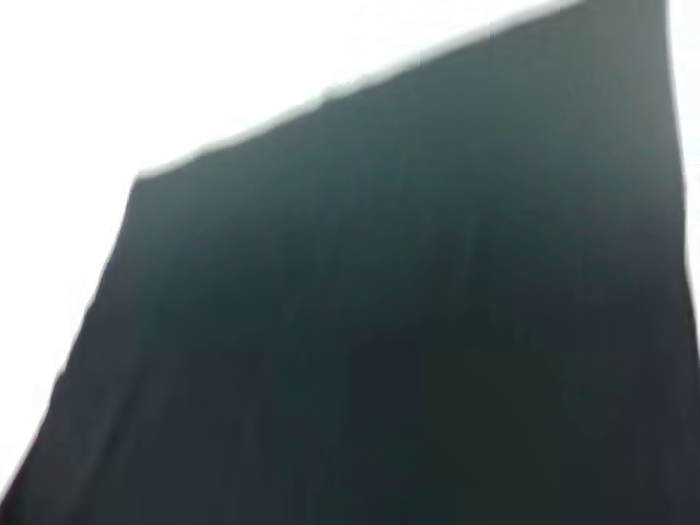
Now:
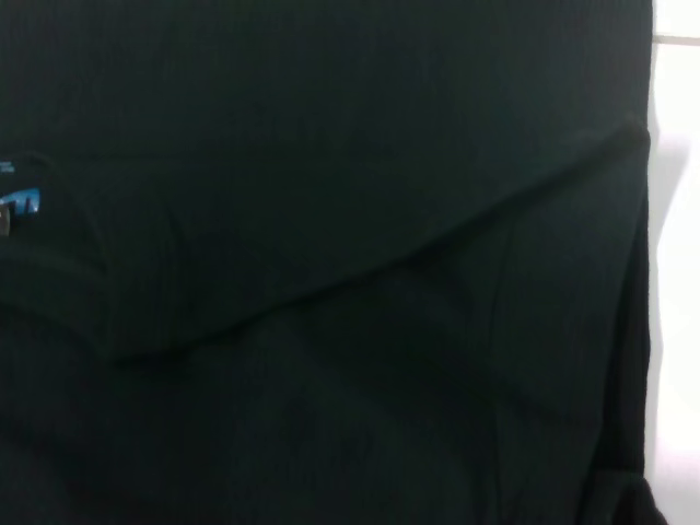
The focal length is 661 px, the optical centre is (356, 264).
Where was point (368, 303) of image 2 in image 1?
[488, 401]
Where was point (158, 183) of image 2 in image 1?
[337, 334]
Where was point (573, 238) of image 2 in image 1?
[634, 331]
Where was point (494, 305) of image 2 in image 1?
[581, 391]
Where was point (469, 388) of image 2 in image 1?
[569, 457]
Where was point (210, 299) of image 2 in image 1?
[379, 412]
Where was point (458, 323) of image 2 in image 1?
[556, 408]
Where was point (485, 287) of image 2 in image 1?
[572, 377]
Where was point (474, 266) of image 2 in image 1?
[562, 362]
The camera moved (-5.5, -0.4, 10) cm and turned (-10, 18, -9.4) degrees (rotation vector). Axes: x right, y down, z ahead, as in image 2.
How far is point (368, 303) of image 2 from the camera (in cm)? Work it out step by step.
Match in image 1: (488, 401)
Lens distortion: small
With the camera's turn undone = (488, 401) rotated by (10, -18, 9.4) degrees = (264, 285)
Parallax in x = 264 − 368 = -104 px
Pixels from centre = 264 − 356 = -92 px
Depth = (focal length × move right − pixels from centre × move ahead) / parallax = (661 × (-5.5) − (-92) × 10) / (-104) = (-3635.5 − (-920)) / (-104) = -2715.5 / (-104) = 26.1 cm
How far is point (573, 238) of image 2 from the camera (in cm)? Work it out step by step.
Match in image 1: (634, 331)
Lens distortion: small
With the camera's turn undone = (634, 331) rotated by (10, -18, 9.4) degrees = (407, 239)
Parallax in x = 407 − 573 = -166 px
Pixels from centre = 407 − 356 = 51 px
Depth = (focal length × move right − pixels from centre × move ahead) / parallax = (661 × (-5.5) − 51 × 10) / (-166) = (-3635.5 − 510) / (-166) = -4145.5 / (-166) = 25.0 cm
